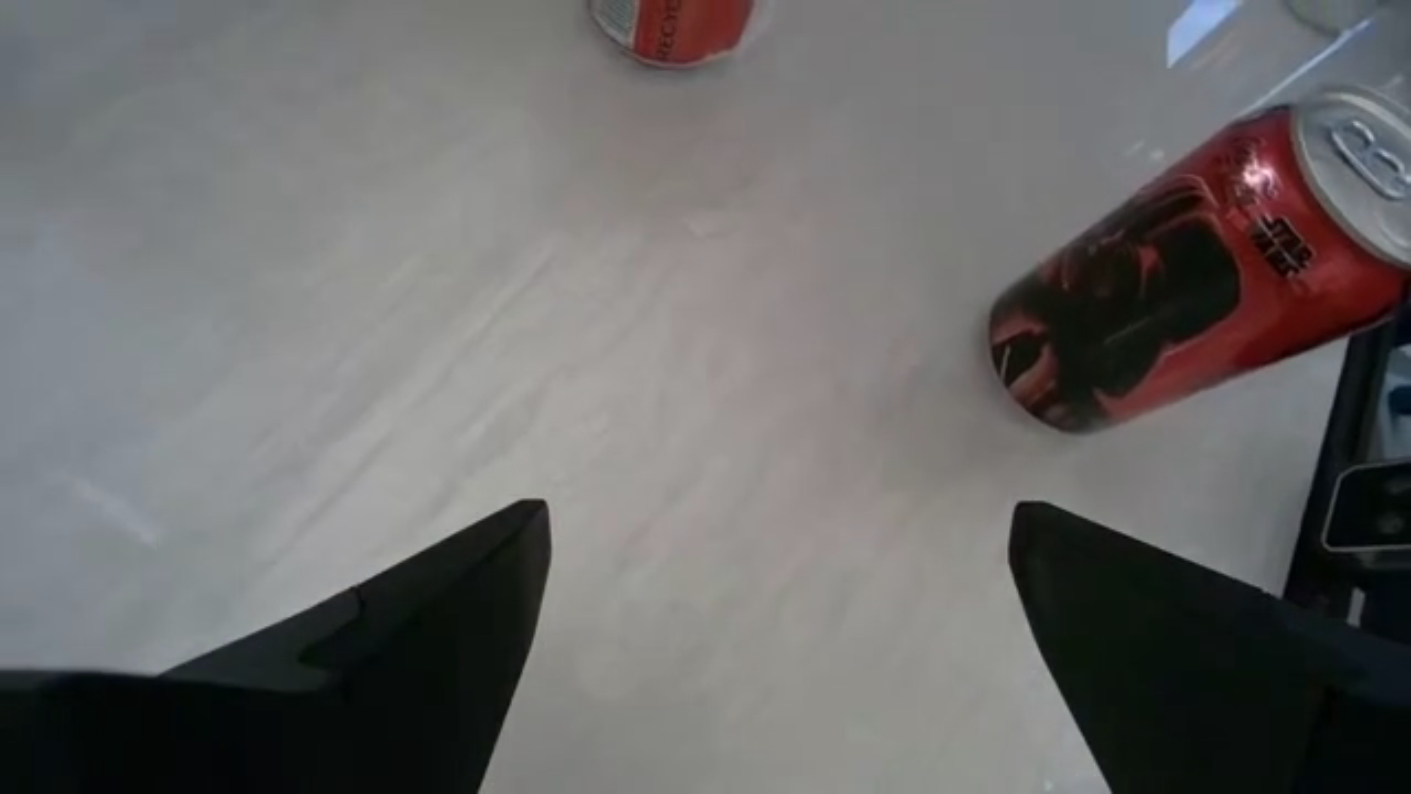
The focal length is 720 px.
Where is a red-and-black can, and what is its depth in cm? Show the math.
Location: (1191, 263)
Edge pixels: (1172, 165), (1251, 369)
Apparent size = sqrt((1251 - 1172)^2 + (369 - 165)^2) = 219 px
Real size: about 6.1 cm
Distance = focal length * real size / apparent size = 720 * 6.1 / 219 = 20.1 cm
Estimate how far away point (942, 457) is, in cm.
25.9
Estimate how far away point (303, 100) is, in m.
0.236
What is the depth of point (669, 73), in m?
0.280
